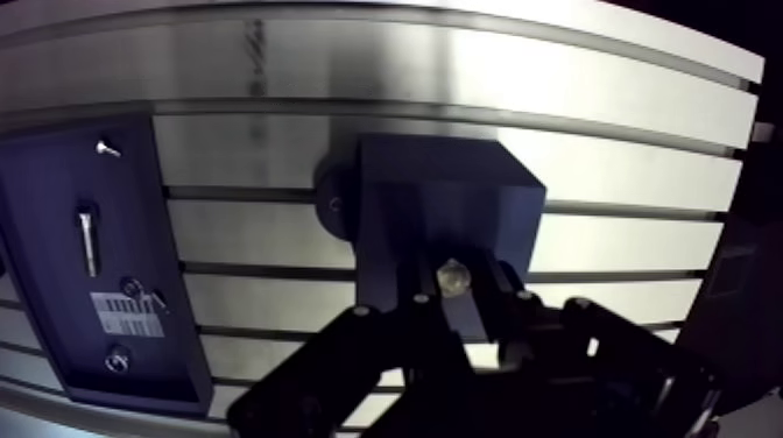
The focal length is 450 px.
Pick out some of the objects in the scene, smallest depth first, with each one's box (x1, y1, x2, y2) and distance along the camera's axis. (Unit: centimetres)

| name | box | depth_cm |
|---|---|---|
| dark blue box | [354, 134, 545, 339] | 17.0 |
| silver metal bolt | [78, 211, 98, 278] | 22.3 |
| dark blue tray | [0, 115, 213, 416] | 23.3 |
| silver metal bolt | [120, 276, 147, 301] | 25.5 |
| silver metal bolt | [104, 345, 130, 374] | 27.5 |

